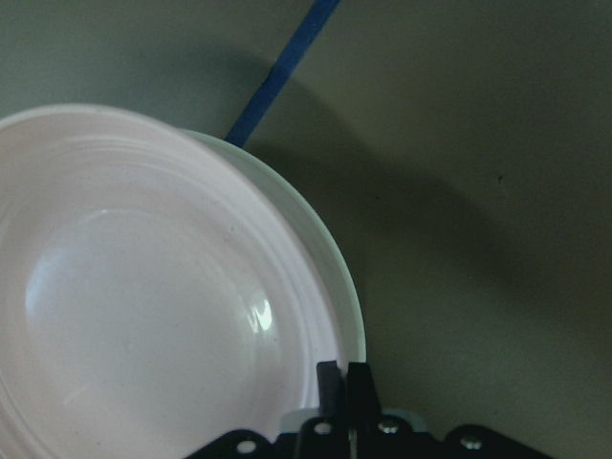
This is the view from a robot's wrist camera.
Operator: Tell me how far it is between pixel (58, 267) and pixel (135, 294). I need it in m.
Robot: about 0.036 meters
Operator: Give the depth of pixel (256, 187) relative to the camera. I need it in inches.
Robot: about 6.1 inches
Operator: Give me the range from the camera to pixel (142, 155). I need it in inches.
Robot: about 6.3 inches
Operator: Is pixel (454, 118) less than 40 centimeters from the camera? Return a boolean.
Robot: true
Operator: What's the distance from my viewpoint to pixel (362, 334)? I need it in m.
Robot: about 0.194 meters
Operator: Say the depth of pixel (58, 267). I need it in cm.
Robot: about 18.7 centimeters
